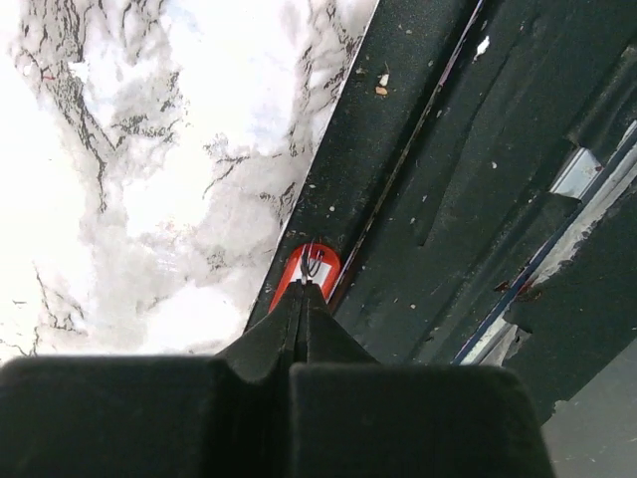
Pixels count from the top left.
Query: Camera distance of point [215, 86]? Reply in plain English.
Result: Relative to the camera, point [215, 86] sits at a depth of 11.3 cm.
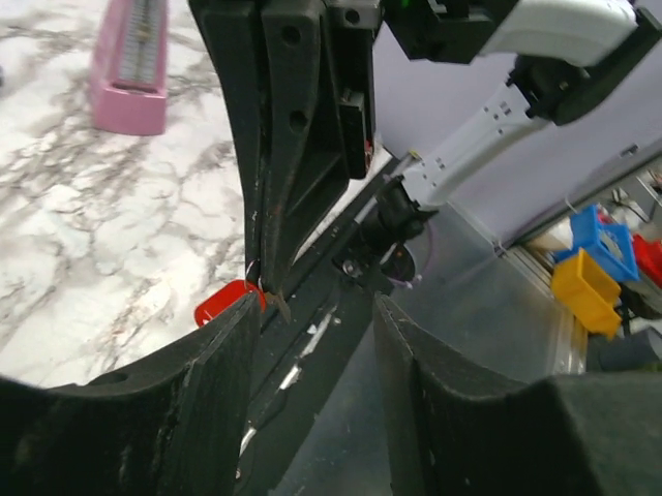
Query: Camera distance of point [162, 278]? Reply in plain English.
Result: Relative to the camera, point [162, 278] sits at a depth of 49.7 cm.
